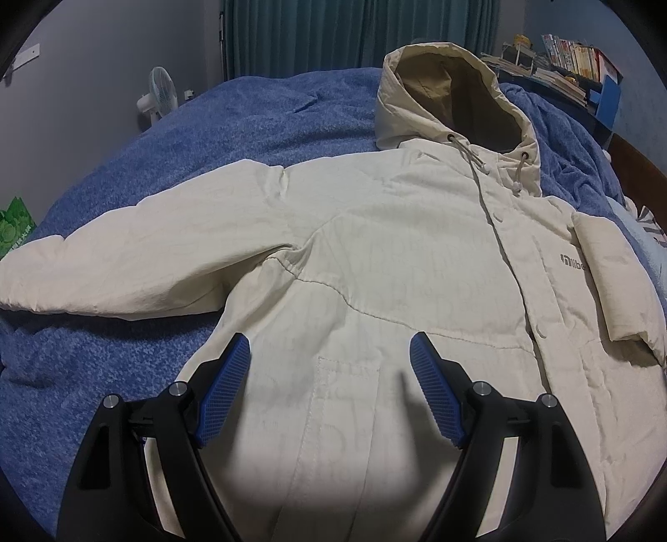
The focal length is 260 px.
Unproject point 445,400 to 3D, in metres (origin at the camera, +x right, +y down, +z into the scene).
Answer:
(0.038, 0.043, 0.072)

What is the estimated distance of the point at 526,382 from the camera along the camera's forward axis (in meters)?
0.13

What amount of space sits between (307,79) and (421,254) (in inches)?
29.81

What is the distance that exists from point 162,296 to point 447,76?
49.2 centimetres

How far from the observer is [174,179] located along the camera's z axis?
299 mm

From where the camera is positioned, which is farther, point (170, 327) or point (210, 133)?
point (210, 133)

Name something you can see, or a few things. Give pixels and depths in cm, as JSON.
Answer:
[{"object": "cream jacket", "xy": [375, 258], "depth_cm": 20.3}]

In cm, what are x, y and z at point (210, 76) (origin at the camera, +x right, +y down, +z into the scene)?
(-110.4, -179.5, 165.4)

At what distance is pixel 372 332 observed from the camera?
164 millimetres

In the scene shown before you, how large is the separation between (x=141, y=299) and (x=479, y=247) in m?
0.28

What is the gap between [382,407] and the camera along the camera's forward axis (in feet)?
0.40

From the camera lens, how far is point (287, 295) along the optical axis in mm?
163

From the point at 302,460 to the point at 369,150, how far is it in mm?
417

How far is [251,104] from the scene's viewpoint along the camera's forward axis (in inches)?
21.74

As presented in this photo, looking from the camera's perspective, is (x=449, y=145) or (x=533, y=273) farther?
(x=449, y=145)

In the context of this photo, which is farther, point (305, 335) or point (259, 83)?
point (259, 83)

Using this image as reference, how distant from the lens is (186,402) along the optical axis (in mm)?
66

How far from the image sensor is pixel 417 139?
13.13 inches
